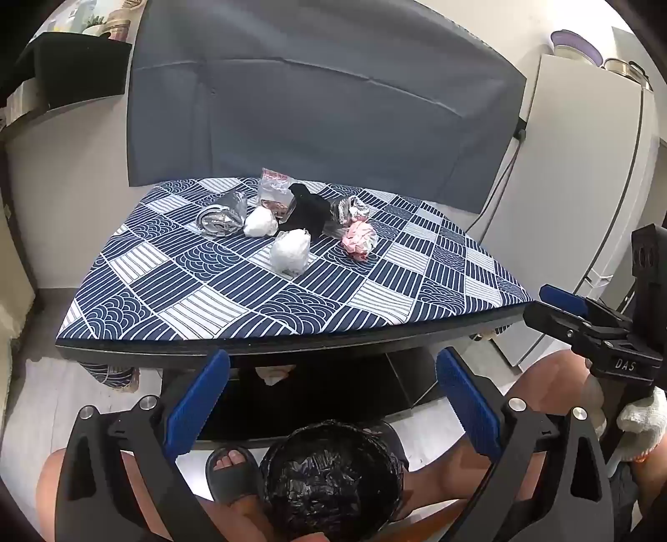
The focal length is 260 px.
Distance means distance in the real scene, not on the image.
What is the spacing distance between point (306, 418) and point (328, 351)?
348 mm

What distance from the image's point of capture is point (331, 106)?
0.51 m

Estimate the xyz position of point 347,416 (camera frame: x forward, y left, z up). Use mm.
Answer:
(531, -30, -316)

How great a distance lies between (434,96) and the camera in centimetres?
53.8

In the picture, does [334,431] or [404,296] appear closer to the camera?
[404,296]

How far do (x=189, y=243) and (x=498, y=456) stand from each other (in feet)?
1.30

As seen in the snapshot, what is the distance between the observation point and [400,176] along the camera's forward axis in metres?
0.69

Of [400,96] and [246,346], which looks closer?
[246,346]

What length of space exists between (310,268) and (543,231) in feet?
2.75

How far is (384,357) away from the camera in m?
0.69

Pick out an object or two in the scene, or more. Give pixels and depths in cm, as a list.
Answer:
- table (271, 346): 23.6 cm
- bag-lined bin (334, 471): 43.3 cm

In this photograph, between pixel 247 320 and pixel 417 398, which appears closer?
pixel 247 320

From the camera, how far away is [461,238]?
1.929 feet

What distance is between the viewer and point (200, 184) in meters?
0.51

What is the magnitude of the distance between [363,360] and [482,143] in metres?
0.78

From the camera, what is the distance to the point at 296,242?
0.983 feet

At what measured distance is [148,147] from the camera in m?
0.43

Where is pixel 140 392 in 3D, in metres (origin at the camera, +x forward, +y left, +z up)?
(0.470, 0.496, -0.290)
